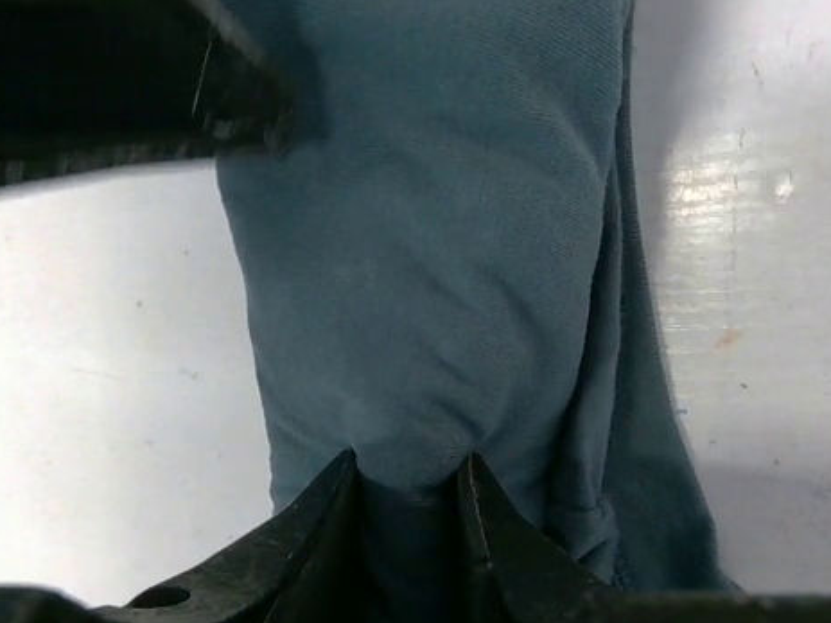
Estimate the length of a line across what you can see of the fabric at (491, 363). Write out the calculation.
Actual size ≈ 8.7 cm
Opposite edges: (263, 397), (657, 340)
Size in pixels = √((657 - 263)² + (397 - 340)²) = 398 px
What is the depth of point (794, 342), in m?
0.143
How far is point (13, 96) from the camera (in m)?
0.094
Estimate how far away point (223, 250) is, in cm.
21.6
